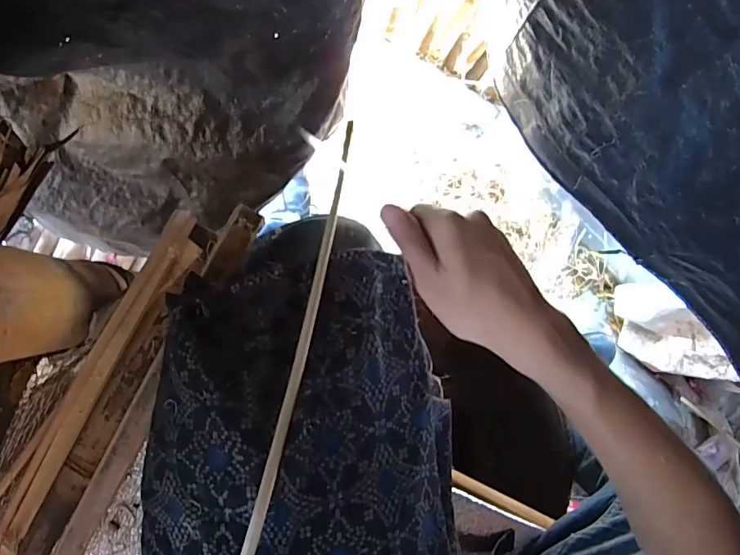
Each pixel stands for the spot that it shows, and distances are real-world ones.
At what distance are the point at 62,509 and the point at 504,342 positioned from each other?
1.368 ft

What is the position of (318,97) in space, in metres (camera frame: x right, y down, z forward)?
(-0.038, -0.158, 0.423)

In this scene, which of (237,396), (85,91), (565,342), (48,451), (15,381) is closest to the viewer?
(565,342)

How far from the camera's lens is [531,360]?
0.988 ft

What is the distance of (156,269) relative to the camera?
39.8cm

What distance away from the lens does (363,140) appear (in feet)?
3.508

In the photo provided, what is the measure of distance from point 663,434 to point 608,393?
0.048m

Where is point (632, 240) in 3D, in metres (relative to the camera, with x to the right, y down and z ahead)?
(0.362, -0.056, 0.619)

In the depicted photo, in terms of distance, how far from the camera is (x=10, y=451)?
1.277ft

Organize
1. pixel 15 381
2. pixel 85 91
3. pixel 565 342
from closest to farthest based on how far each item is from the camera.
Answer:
pixel 565 342 < pixel 15 381 < pixel 85 91

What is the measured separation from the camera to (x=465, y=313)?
0.319 metres

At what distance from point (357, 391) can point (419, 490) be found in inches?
3.68

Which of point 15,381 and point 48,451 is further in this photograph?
point 15,381

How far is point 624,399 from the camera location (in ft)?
0.905

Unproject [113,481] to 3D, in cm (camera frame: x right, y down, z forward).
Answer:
(-23.2, 19.1, 39.4)

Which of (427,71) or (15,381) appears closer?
(15,381)

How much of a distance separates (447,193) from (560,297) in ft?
1.229

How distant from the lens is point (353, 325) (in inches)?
15.01

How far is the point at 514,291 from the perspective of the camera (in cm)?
31.7

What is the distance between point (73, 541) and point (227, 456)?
234 millimetres

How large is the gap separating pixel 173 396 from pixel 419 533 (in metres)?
0.215

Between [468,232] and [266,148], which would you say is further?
[266,148]

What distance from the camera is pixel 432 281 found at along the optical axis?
32.8cm
